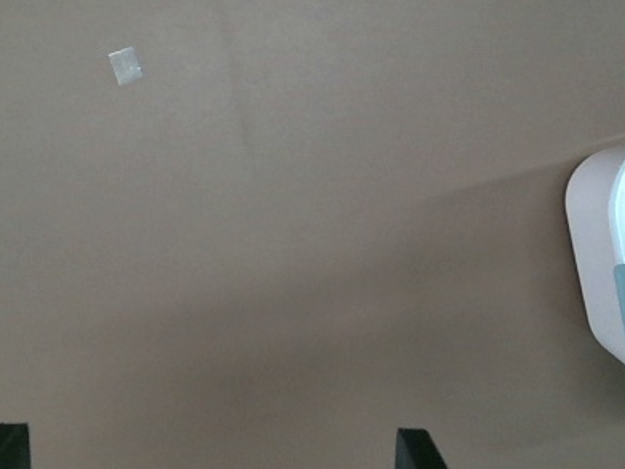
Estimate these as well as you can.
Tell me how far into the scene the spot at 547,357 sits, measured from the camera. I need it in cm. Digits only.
60.8
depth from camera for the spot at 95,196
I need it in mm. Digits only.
554
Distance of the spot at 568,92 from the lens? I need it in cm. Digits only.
57.0
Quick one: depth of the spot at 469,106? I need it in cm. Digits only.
56.5
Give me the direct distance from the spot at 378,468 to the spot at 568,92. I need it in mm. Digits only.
391
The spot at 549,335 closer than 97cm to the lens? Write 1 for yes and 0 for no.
1
